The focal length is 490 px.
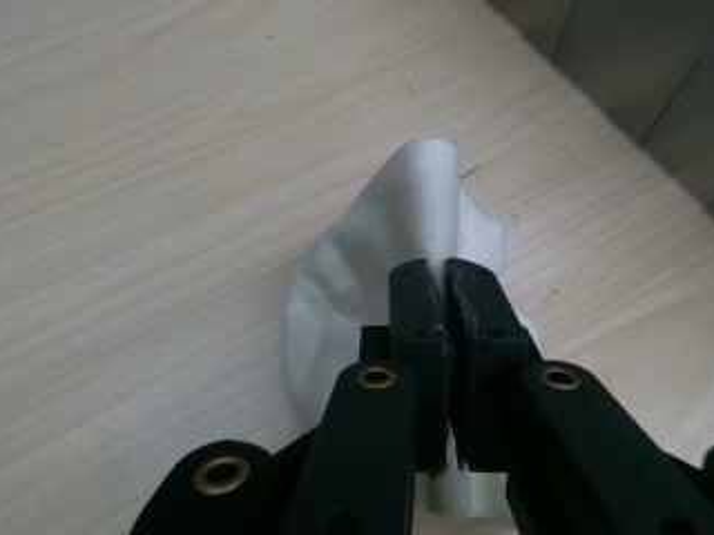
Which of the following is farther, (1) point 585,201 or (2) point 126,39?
(2) point 126,39

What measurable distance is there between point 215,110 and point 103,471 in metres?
0.144

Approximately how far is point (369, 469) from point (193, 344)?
12.4cm

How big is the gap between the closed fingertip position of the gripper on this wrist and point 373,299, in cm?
3.1

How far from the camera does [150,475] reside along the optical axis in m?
0.148

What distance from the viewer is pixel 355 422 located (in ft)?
0.204

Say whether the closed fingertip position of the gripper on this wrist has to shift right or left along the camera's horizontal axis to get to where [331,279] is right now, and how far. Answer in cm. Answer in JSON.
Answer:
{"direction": "left", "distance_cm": 2.7}

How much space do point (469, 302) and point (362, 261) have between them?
6.6cm

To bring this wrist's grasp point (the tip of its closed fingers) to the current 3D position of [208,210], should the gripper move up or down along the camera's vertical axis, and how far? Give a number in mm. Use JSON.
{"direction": "up", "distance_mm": 29}

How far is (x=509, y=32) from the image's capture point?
0.768 ft

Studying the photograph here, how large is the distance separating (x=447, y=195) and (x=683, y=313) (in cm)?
11.2

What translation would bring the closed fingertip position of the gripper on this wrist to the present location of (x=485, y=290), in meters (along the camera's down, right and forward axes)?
(-0.003, 0.006, -0.022)

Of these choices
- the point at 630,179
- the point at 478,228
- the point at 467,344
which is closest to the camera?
the point at 467,344

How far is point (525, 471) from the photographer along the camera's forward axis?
70mm

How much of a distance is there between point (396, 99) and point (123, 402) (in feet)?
0.521

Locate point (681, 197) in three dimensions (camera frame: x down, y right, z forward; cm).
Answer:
(-2.9, 13.3, 18.7)

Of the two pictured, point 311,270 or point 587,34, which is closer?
point 311,270

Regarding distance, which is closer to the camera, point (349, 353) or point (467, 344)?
point (467, 344)

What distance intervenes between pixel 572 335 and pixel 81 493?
161 mm

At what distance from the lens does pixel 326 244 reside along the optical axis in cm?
16.7

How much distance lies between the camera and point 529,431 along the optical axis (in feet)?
0.217

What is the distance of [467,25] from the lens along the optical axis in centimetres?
23.7

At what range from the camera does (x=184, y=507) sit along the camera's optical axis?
5.3cm

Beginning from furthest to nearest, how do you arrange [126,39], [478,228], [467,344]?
[126,39]
[478,228]
[467,344]

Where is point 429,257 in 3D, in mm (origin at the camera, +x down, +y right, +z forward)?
(-2, 17, 112)

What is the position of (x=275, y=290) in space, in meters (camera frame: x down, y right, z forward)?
(0.008, -0.028, 0.174)

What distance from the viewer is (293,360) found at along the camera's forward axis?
0.517ft
